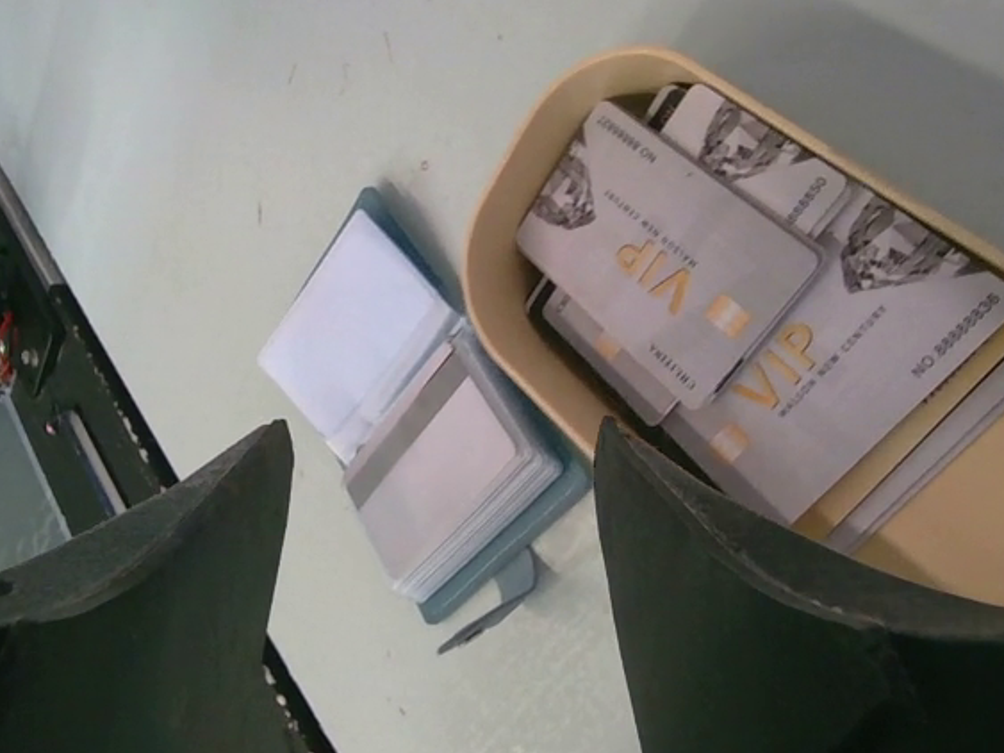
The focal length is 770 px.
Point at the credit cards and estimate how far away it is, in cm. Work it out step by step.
Position in the image: (658, 254)
Edges: (606, 332), (714, 179)
Size in pixels = sqrt((714 - 606)^2 + (332 - 179)^2) = 187 px
True size: about 5.4 cm
Distance = focal length * true size / size in pixels = 770 * 5.4 / 187 = 22.2 cm
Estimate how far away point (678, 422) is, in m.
0.226
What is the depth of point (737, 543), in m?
0.088
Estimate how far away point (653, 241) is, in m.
0.226
